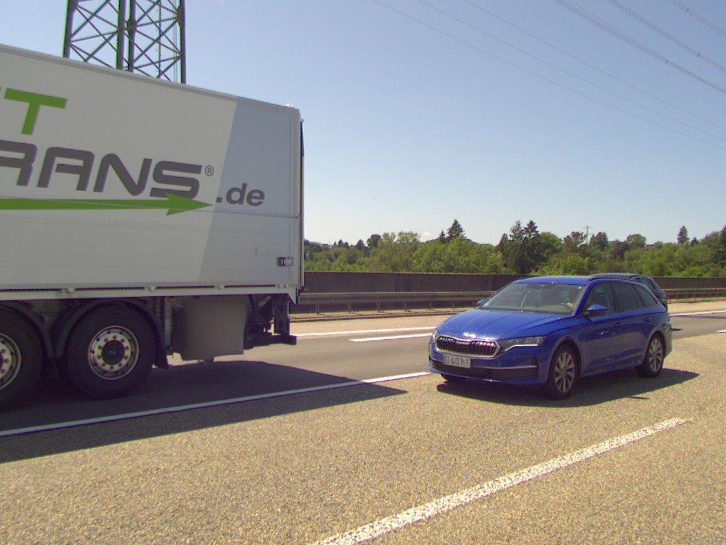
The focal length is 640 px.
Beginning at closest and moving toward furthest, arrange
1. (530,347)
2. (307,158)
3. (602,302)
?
(530,347)
(602,302)
(307,158)

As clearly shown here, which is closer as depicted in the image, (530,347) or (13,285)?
(13,285)

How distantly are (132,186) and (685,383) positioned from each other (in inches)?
305

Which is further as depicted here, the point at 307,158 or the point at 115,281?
the point at 307,158

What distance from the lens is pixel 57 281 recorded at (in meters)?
6.72

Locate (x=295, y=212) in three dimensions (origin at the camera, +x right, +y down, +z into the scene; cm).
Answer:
(-95, -81, 886)

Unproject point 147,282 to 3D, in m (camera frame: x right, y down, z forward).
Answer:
(-2.53, 0.11, 7.31)

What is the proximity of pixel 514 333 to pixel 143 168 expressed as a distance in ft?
15.5

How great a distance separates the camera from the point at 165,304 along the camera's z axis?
8.00 meters

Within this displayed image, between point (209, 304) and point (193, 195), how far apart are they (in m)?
1.62

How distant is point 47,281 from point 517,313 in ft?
18.5

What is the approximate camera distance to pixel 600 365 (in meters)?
8.39

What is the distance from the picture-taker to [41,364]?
846 centimetres

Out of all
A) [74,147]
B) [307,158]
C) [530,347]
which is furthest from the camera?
[307,158]

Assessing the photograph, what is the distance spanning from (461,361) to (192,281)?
3.45m

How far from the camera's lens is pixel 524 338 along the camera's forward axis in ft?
25.4

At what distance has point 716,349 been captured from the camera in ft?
43.0

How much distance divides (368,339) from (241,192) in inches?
247

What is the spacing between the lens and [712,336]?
15908 millimetres

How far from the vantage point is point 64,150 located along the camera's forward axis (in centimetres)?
664

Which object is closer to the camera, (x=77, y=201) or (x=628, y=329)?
(x=77, y=201)

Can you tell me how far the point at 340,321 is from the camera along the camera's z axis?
18335 millimetres

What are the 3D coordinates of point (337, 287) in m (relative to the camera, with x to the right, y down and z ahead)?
(-0.88, 0.49, 21.33)
